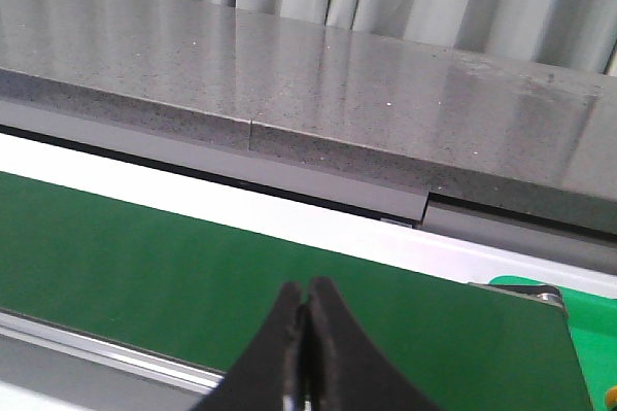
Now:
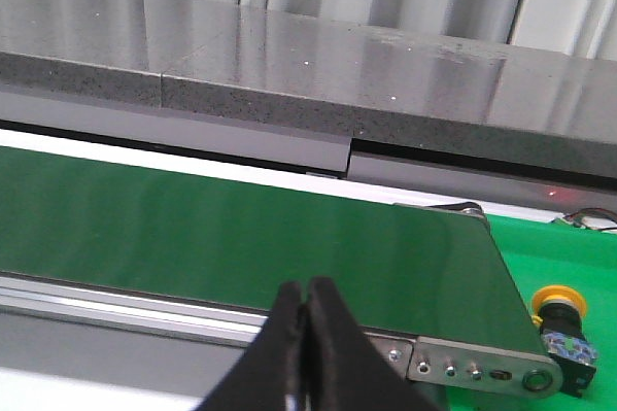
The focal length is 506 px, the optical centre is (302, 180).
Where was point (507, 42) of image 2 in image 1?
[606, 69]
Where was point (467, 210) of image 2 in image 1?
[544, 296]
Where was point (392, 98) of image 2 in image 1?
[474, 152]
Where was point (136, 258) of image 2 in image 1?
[224, 333]
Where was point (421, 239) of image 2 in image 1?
[494, 330]
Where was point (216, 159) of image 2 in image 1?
[295, 199]
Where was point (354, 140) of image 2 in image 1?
[432, 194]
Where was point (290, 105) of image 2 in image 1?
[371, 157]
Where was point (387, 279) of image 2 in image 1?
[456, 377]
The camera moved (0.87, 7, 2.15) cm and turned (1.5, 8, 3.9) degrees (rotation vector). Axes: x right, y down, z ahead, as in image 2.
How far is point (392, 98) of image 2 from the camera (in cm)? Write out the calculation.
Same point in image 1: (474, 152)
Lens distortion: small
Without the rotation = (474, 152) rotated by (-1.5, -8, -3.9) degrees = (396, 157)
Parallax in y = 157 - 98 = 59 px
Pixels from centre = 157 - 180 = -23 px
Depth = (focal length · move down - pixels from centre · move ahead) / parallax = (506 · 7 - (-23) · 2.15) / 59 = (3542 - (-49.45)) / 59 = 3591.45 / 59 = 60.9 cm
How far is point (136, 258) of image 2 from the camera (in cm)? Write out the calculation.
Same point in image 1: (224, 333)
Lens distortion: small
Without the rotation = (224, 333) rotated by (-1.5, -8, -3.9) degrees = (160, 360)
Parallax in y = 360 - 258 = 102 px
Pixels from centre = 360 - 180 = 180 px
Depth = (focal length · move down - pixels from centre · move ahead) / parallax = (506 · 7 - 180 · 2.15) / 102 = (3542 - 387) / 102 = 3155 / 102 = 30.9 cm
